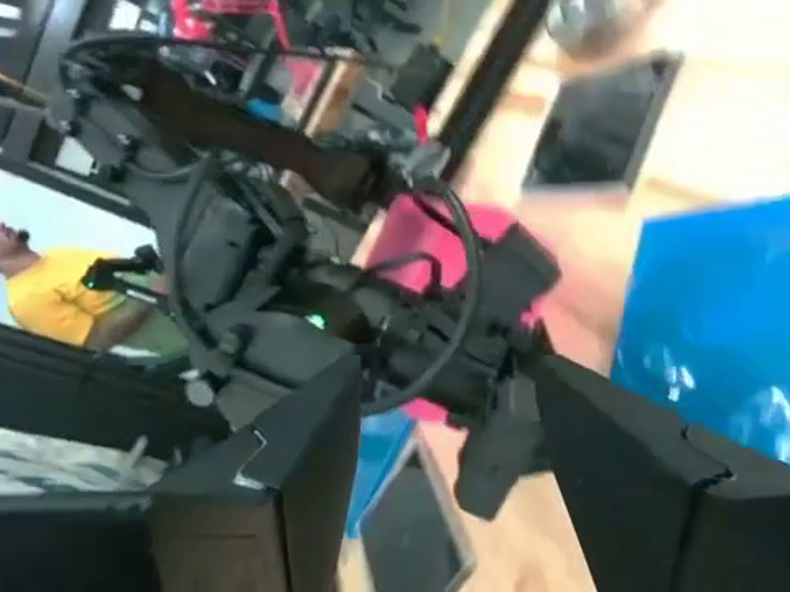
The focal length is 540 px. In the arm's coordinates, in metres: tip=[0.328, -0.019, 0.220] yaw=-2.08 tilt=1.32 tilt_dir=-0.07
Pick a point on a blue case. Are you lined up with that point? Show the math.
Blue case: at (744, 336)
Going straight down, the gripper lands: right of the image
Offset right in the image ≈ -0.035 m
Offset up in the image ≈ 0.118 m
Image right, in the arm's axes = (cos(yaw), sin(yaw)) = (cos(-2.08), sin(-2.08)) = (-0.487, -0.873)
Image up, in the arm's axes = (-sin(yaw), cos(yaw)) = (0.873, -0.487)
Move = offset right × image right + offset up × image up = -0.035 × (-0.487, -0.873) + 0.118 × (0.873, -0.487) = (0.120, -0.027) m
New position = tip + move = (0.328, -0.019) + (0.120, -0.027) = (0.448, -0.046) m
Distance to move = √(0.120² + (-0.027)²) = 0.123 m
Lined up (within 0.02 m)? 0.123 ≥ 0.02, so no
